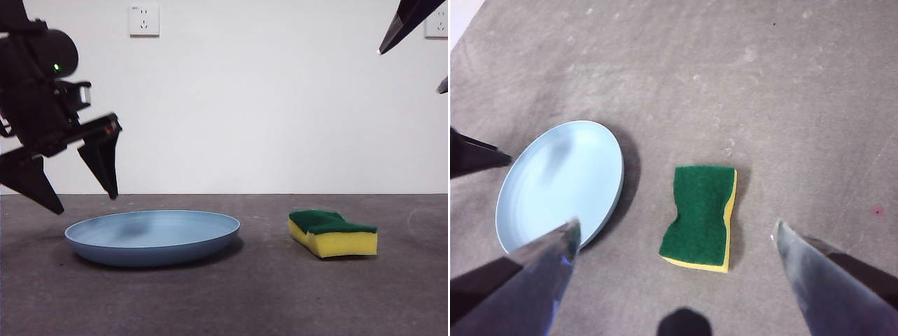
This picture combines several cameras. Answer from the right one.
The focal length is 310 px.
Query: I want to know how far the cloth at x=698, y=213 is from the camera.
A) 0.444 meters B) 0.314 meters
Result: B
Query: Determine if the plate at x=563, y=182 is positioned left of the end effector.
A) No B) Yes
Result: B
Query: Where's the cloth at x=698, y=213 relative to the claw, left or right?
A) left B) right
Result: B
